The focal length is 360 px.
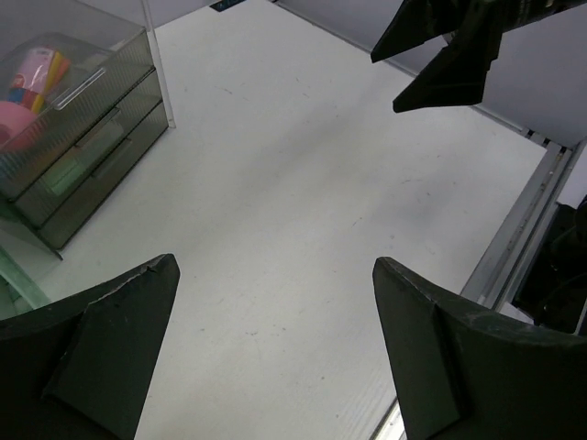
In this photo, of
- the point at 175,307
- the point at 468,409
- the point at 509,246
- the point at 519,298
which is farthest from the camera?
the point at 509,246

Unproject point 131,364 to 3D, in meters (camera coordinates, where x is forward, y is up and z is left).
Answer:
(0.109, -0.043, 0.047)

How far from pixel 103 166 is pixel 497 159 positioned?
1.886 ft

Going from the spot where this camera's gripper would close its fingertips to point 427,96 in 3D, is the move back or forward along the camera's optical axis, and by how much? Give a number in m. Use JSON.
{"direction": "forward", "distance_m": 0.189}

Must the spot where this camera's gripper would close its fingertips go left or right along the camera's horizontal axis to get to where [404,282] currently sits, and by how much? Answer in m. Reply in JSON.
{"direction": "right", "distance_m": 0.042}

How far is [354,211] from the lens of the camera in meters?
0.495

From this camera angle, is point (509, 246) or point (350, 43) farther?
point (350, 43)

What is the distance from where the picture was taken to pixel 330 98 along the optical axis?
0.616 meters

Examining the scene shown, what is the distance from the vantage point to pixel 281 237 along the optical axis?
0.462m

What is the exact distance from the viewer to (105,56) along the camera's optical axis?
36.2 cm

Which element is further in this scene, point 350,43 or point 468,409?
point 350,43

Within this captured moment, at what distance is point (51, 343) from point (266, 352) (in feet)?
1.097

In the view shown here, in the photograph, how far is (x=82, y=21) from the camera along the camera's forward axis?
388 millimetres

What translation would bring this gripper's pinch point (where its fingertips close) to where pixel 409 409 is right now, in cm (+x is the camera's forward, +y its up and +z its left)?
(-4.3, -3.9, -4.2)

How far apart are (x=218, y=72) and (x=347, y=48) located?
0.261 metres

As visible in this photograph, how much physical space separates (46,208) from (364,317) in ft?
1.181

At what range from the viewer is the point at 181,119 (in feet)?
1.835

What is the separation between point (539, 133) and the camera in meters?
0.654

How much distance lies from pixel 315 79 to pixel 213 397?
1.741ft

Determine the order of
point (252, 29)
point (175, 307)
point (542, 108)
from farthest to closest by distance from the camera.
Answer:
point (252, 29), point (542, 108), point (175, 307)

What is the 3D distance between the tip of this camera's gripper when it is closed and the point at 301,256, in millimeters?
303

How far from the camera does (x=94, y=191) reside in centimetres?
42.4

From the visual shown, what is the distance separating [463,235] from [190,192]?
0.376 meters

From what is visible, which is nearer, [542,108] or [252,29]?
[542,108]

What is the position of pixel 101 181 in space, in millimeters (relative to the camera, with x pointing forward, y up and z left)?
(431, 50, 223)

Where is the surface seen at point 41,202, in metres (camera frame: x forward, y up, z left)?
(0.353, 0.021, 0.242)

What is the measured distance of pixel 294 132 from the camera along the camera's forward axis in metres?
0.566
